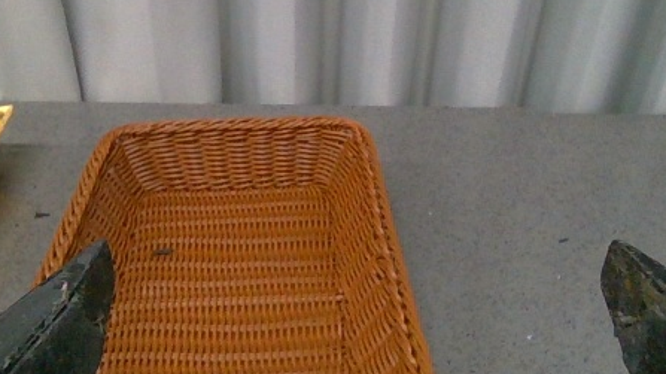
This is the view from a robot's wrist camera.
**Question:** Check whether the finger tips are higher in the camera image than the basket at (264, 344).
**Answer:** yes

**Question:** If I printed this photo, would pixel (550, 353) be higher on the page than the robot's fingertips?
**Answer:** no

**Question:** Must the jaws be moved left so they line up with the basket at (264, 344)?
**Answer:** yes

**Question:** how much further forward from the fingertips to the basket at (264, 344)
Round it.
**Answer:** 0.19 m

